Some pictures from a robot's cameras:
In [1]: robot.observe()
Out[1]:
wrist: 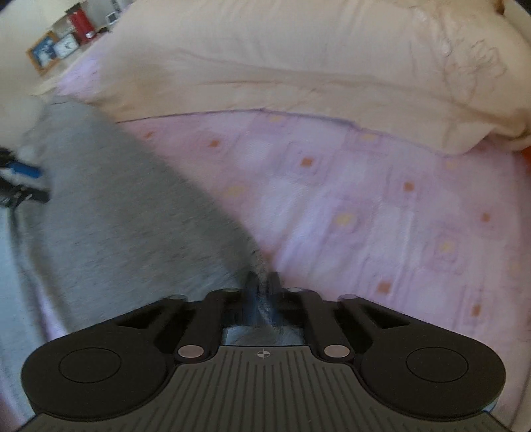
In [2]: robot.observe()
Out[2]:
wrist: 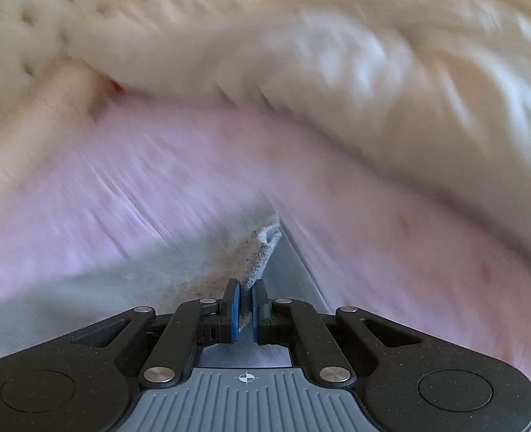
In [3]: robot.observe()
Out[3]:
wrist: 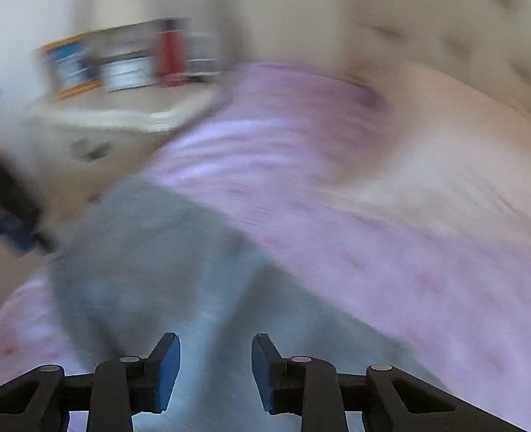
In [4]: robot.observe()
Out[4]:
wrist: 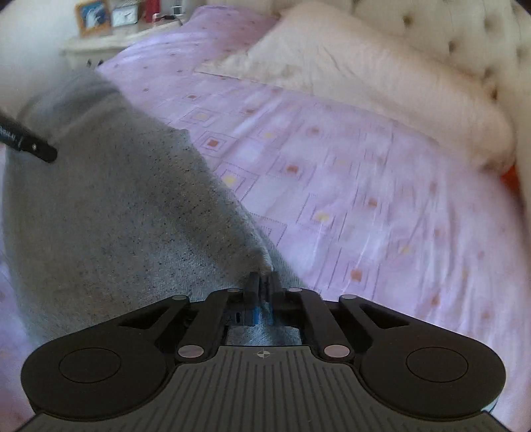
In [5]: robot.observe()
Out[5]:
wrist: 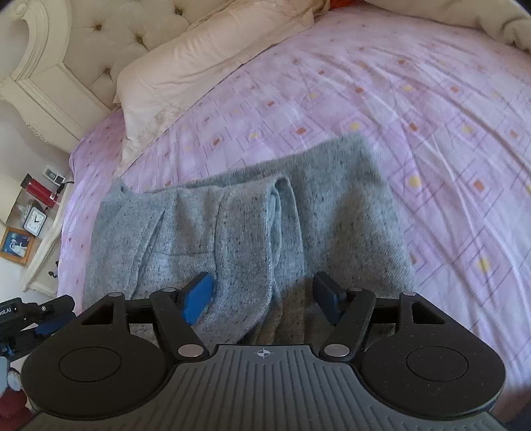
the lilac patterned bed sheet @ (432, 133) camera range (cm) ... 16.9
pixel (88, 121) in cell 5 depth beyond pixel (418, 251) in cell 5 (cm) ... 54.2
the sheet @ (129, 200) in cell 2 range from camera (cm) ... 30.8
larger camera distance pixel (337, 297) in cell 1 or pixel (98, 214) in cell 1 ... pixel (98, 214) in cell 1
